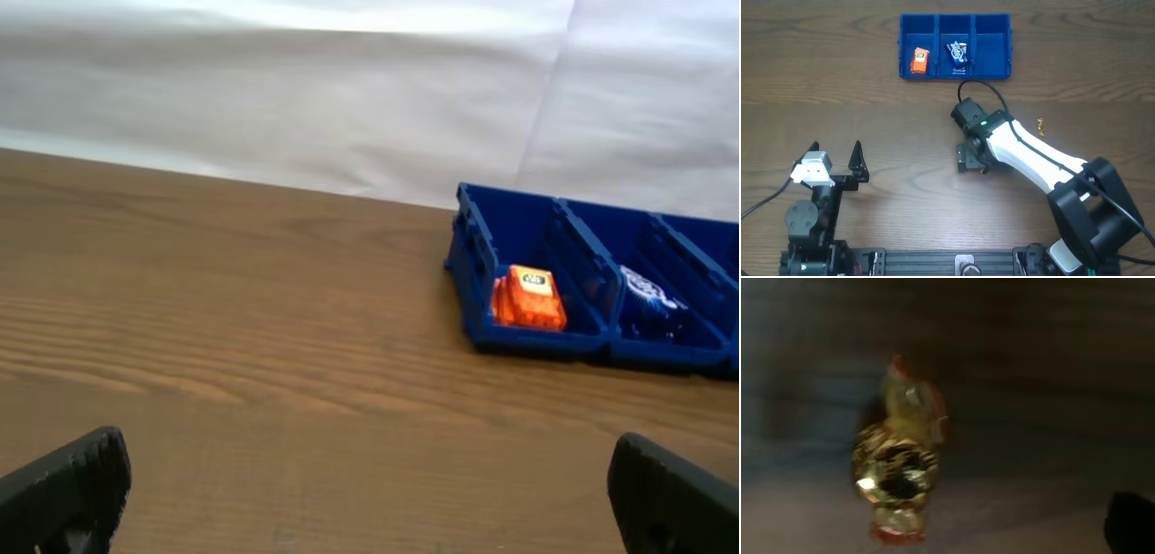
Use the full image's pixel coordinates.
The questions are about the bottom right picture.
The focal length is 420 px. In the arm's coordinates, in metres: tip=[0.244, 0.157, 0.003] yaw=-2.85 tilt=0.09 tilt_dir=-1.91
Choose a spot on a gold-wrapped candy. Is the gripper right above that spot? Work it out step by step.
Gold-wrapped candy: at (898, 465)
Going straight down, the gripper lands at: (924, 481)
Offset right in the image ≈ -0.006 m
Offset up in the image ≈ 0.005 m
Image right, in the arm's axes = (cos(yaw), sin(yaw)) = (cos(-2.85), sin(-2.85)) = (-0.958, -0.287)
Image up, in the arm's axes = (-sin(yaw), cos(yaw)) = (0.287, -0.958)
Move = offset right * image right + offset up * image up = -0.006 * (-0.958, -0.287) + 0.005 * (0.287, -0.958) = (0.007, -0.003) m
Target = tip + move = (0.244, 0.157) + (0.007, -0.003) = (0.251, 0.154) m
Distance to move = sqrt(0.007^2 + (-0.003)^2) = 0.008 m
Lined up (within 0.02 m)? 0.008 < 0.02, so yes
